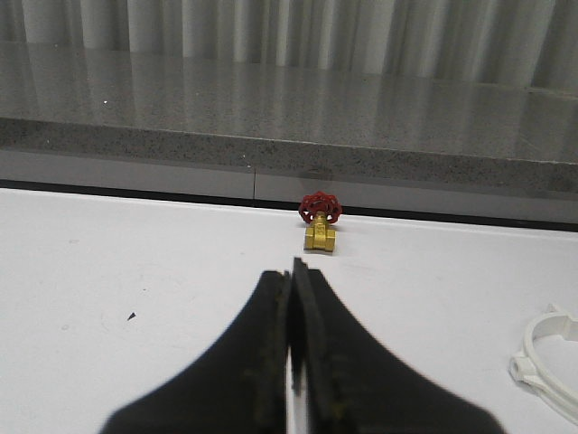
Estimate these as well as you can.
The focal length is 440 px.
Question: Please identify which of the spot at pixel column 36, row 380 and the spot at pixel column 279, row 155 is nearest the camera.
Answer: The spot at pixel column 36, row 380 is closest.

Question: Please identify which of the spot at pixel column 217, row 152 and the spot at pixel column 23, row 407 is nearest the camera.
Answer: The spot at pixel column 23, row 407 is closest.

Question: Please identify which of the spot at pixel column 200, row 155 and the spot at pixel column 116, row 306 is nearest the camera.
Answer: The spot at pixel column 116, row 306 is closest.

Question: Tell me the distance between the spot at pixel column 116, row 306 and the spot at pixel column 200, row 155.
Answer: Around 0.232 meters.

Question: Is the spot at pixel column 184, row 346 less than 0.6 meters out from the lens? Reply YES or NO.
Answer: YES

